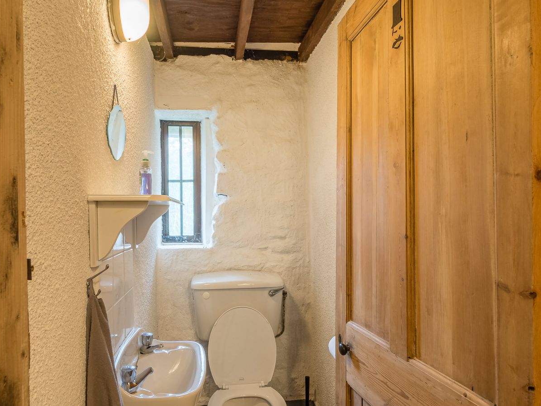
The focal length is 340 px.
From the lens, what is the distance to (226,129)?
2023 mm

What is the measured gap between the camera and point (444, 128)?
26.9 inches

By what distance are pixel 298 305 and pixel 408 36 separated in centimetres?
162

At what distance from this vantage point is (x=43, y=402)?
634mm

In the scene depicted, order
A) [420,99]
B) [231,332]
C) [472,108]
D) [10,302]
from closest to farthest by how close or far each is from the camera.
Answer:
1. [10,302]
2. [472,108]
3. [420,99]
4. [231,332]

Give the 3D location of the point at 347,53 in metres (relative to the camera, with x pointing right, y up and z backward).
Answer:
(0.24, 0.47, -1.08)

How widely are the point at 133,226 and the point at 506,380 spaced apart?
1.29 m

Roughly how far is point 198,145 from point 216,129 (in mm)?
220

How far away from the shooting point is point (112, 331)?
1.10 metres

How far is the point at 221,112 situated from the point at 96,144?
1.15 m

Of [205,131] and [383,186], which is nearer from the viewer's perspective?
[383,186]

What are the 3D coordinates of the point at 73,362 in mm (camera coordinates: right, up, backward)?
(-437, -354, -767)

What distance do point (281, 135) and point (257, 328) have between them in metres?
1.10

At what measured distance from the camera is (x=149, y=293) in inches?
68.6

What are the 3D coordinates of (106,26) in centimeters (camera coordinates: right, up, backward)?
(-50, 54, -105)

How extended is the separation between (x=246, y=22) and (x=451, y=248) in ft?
4.66

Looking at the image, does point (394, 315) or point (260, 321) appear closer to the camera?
point (394, 315)

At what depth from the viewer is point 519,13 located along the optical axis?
0.52m

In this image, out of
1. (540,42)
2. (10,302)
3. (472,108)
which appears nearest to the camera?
(10,302)

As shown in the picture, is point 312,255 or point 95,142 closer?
point 95,142

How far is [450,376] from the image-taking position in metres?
0.68

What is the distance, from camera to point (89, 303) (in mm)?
846

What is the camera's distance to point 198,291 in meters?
1.81
